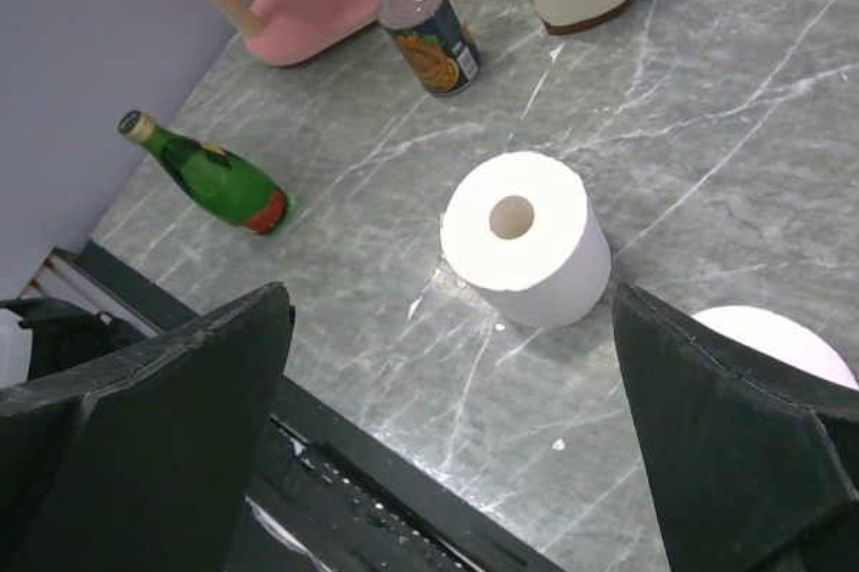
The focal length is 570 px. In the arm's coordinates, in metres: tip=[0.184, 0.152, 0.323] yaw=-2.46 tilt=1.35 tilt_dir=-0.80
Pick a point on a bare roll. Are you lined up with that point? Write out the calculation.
Bare roll: pixel (782, 334)
Spot straight below the gripper: (626, 433)
Gap right in the picture ≈ 0.104 m
Gap up in the picture ≈ 0.038 m
Picture right, in the arm's axes = (cos(yaw), sin(yaw)) = (cos(-2.46), sin(-2.46)) = (-0.777, -0.630)
Picture up, in the arm's axes = (-sin(yaw), cos(yaw)) = (0.630, -0.777)
Move = gap right × picture right + gap up × picture up = 0.104 × (-0.777, -0.630) + 0.038 × (0.630, -0.777) = (-0.057, -0.095) m
New position = tip + move = (0.184, 0.152) + (-0.057, -0.095) = (0.127, 0.057) m
Distance to move = √((-0.057)² + (-0.095)²) = 0.111 m
Lined up (within 0.02 m)? 0.111 ≥ 0.02, so no
